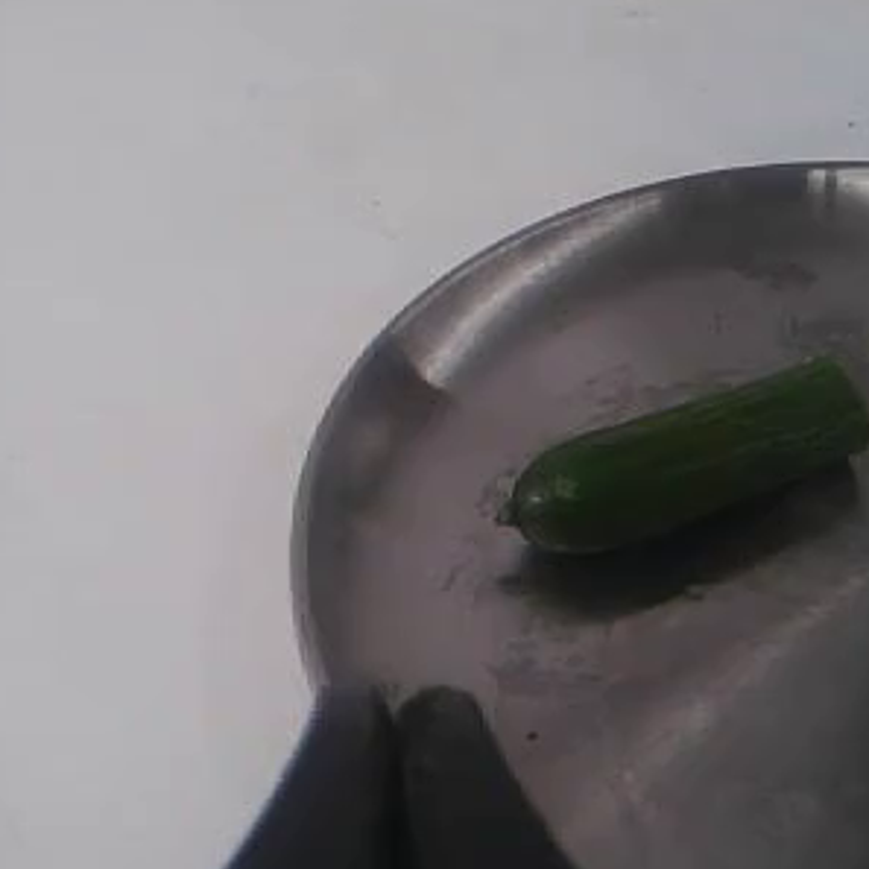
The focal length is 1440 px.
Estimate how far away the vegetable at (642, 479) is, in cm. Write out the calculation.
Actual size ~ 8.7 cm
Edges: (506, 524), (868, 407)
Size in the image = sqrt((868 - 506)**2 + (524 - 407)**2) = 380 px
Distance from the camera = focal length * actual size / size in the image = 1440 * 8.7 / 380 = 33.0 cm
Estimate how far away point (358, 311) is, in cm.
38.6
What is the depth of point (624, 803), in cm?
26.7
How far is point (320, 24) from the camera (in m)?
0.52
